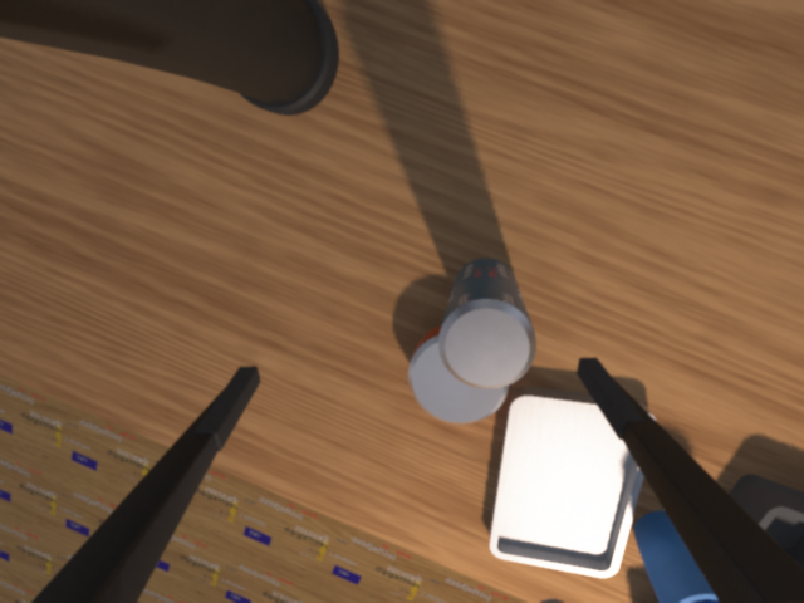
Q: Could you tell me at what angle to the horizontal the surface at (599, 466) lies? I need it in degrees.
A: ~0°.
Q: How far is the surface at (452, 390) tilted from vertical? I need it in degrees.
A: ~90°.
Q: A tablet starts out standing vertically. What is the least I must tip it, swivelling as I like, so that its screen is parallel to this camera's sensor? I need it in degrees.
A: ~70°.
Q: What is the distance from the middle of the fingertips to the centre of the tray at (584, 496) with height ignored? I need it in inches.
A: ~9.2 in.
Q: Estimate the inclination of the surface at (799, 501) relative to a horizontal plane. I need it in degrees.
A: ~90°.
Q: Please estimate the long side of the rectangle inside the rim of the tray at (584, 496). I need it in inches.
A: ~6.7 in.
